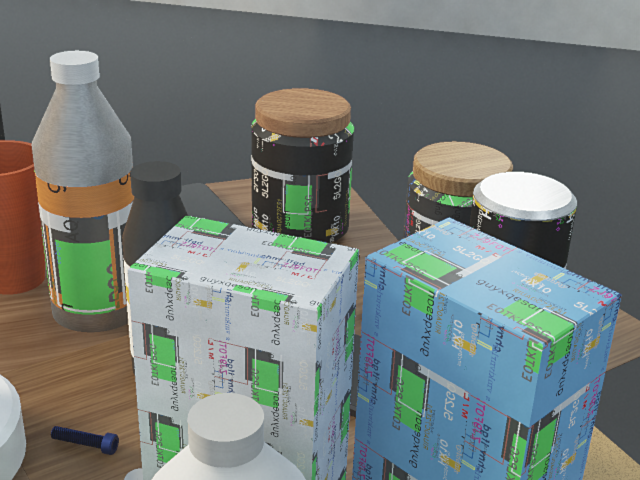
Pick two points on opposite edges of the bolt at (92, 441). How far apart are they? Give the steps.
Physical span ≈ 3.9 cm
Opposite edges: (51, 436), (117, 444)
Span in the image = √((117 - 51)² + (444 - 436)²) = 66 px
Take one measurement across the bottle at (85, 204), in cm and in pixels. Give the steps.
Physical span ≈ 19.4 cm
Opposite edges: (75, 51), (95, 331)
Span in the image = √((95 - 75)² + (331 - 51)²) = 281 px
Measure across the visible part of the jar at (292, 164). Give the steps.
Physical span ≈ 8.0 cm
Opposite edges: (252, 162), (351, 167)
Span in the image = √((351 - 252)² + (167 - 162)²) = 99 px
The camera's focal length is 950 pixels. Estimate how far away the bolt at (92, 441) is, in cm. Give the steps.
Distance from the camera = focal length · physical span / span in the image = 950 · 3.9 / 66 = 56.1 cm
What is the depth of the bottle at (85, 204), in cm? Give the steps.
Distance from the camera = focal length · physical span / span in the image = 950 · 19.4 / 281 = 65.6 cm
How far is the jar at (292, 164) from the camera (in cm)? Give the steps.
Distance from the camera = focal length · physical span / span in the image = 950 · 8.0 / 99 = 76.8 cm
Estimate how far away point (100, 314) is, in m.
0.665
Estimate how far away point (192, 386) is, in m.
0.441
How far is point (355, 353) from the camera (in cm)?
64.3
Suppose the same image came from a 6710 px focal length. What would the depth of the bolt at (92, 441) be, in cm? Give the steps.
Distance from the camera = focal length · physical span / span in the image = 6710 · 3.9 / 66 = 396.5 cm
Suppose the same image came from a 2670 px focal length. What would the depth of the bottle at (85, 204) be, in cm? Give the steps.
Distance from the camera = focal length · physical span / span in the image = 2670 · 19.4 / 281 = 184.3 cm
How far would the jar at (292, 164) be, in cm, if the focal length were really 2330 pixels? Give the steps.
Distance from the camera = focal length · physical span / span in the image = 2330 · 8.0 / 99 = 188.3 cm
